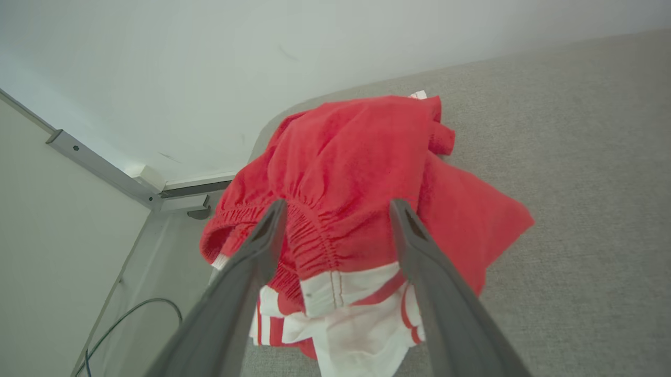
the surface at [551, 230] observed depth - 0.19m.
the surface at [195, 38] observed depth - 0.46m.
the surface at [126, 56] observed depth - 0.48m.
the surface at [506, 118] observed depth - 0.26m.
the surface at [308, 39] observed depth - 0.46m.
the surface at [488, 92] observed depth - 0.30m.
